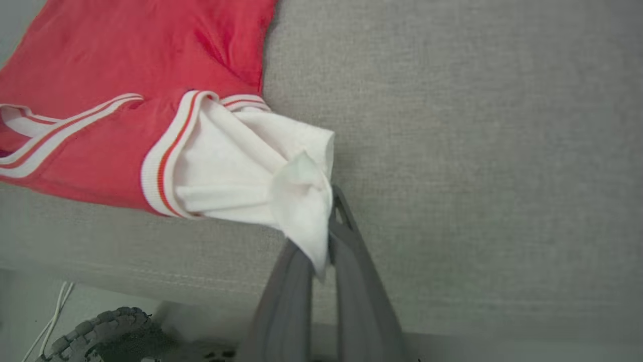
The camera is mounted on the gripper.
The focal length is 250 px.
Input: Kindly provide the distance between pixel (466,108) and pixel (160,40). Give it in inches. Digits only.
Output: 8.7
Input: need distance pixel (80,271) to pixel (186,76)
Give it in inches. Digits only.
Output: 6.6
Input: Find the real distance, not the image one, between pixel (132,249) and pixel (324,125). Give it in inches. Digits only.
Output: 6.3
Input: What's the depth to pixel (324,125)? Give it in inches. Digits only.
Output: 5.8
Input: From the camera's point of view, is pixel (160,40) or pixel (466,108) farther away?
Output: pixel (160,40)
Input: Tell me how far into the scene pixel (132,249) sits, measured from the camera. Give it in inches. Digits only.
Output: 6.6
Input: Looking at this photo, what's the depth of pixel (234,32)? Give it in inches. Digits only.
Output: 6.6
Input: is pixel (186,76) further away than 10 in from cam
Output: No
